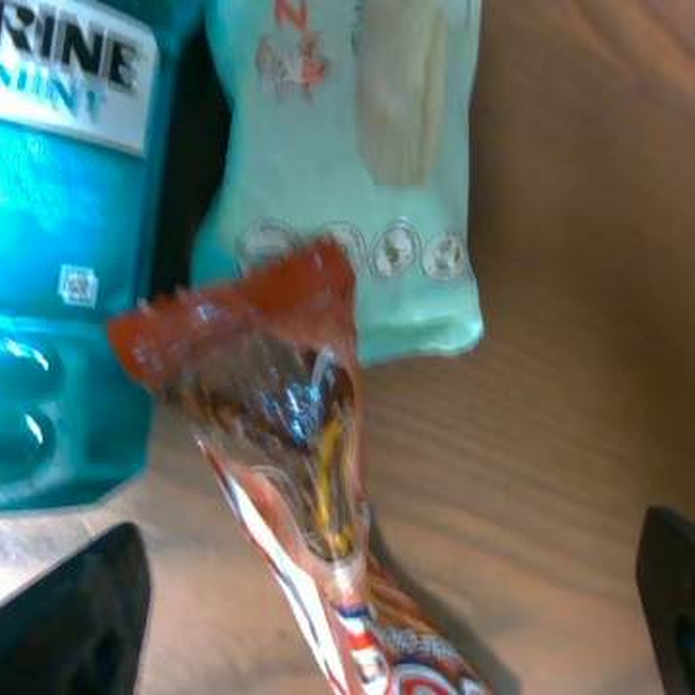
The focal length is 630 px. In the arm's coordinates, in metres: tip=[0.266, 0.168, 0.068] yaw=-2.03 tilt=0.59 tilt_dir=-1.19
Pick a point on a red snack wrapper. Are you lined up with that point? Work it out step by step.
Red snack wrapper: pixel (282, 444)
Spot straight below the gripper: (310, 516)
Gap right in the image ~ -0.007 m
Gap up in the image ~ 0.016 m
Image right, in the arm's axes = (cos(yaw), sin(yaw)) = (cos(-2.03), sin(-2.03)) = (-0.443, -0.896)
Image up, in the arm's axes = (-sin(yaw), cos(yaw)) = (0.896, -0.443)
Move = gap right * image right + gap up * image up = -0.007 * (-0.443, -0.896) + 0.016 * (0.896, -0.443) = (0.017, -0.001) m
Target = tip + move = (0.266, 0.168) + (0.017, -0.001) = (0.283, 0.167) m
Length of the move = sqrt(0.017**2 + (-0.001)**2) = 0.017 m
Lined up (within 0.02 m)? 0.017 < 0.02, so yes
